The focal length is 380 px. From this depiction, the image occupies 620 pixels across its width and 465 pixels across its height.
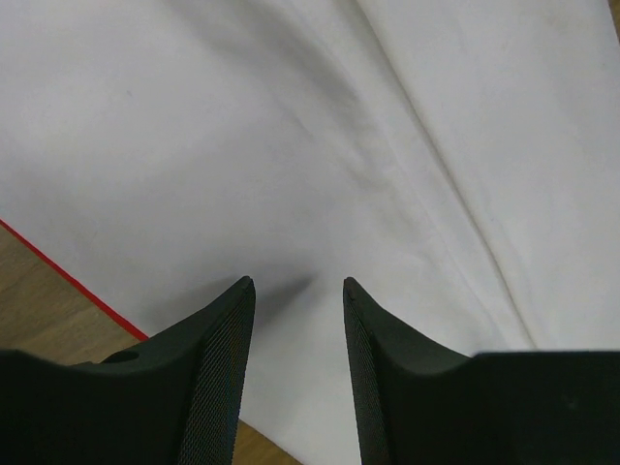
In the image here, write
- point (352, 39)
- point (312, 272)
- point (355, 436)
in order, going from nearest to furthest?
point (352, 39) < point (312, 272) < point (355, 436)

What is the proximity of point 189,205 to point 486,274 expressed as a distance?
0.16 m

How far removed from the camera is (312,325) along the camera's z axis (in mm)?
178

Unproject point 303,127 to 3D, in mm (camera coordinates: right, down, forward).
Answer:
(-4, -44, 152)

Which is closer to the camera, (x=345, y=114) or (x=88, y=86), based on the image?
(x=88, y=86)

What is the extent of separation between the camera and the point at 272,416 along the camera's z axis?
0.607 ft

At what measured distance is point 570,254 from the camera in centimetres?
22.6

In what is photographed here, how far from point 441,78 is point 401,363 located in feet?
0.46

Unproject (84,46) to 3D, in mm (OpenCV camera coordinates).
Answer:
(-73, -61, 120)

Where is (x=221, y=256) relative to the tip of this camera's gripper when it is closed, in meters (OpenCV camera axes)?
(-0.031, -0.011, 0.006)

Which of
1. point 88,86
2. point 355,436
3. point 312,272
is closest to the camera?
point 88,86

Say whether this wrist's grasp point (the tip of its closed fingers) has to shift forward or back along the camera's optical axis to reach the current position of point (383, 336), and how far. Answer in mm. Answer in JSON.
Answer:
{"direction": "back", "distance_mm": 63}

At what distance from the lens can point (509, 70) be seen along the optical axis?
176 millimetres

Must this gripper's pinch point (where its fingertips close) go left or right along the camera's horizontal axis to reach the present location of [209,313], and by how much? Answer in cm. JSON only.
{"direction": "left", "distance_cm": 2.2}

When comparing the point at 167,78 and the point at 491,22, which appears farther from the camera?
the point at 491,22

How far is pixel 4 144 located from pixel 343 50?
4.83 inches

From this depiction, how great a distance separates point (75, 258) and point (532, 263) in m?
0.23

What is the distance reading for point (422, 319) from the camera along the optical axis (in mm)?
201

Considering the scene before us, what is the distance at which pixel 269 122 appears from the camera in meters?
0.15

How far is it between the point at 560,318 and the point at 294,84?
0.22 metres

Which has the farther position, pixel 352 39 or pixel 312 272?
pixel 312 272

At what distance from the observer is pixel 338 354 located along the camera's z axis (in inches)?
7.40

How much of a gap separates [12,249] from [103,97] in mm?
62

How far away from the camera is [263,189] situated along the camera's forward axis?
0.15 m

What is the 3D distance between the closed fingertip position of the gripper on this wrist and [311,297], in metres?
0.03

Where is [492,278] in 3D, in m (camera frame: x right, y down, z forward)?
(0.100, 0.023, 0.209)

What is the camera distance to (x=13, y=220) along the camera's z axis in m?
0.13
